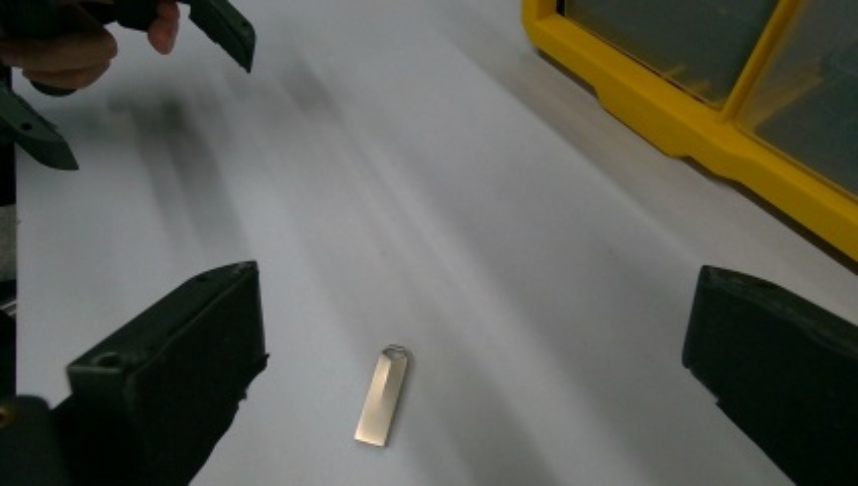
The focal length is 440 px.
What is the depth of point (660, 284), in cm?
18.7
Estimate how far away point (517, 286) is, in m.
0.195
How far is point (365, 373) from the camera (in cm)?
18.2
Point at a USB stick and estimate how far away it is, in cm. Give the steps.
Position in the image: (385, 395)
Endpoints: (369, 442), (398, 345)
Apparent size = √((398 − 369)² + (442 − 345)²) = 101 px
Actual size ≈ 3.9 cm
Depth = focal length × actual size / apparent size = 440 × 3.9 / 101 = 17.0 cm
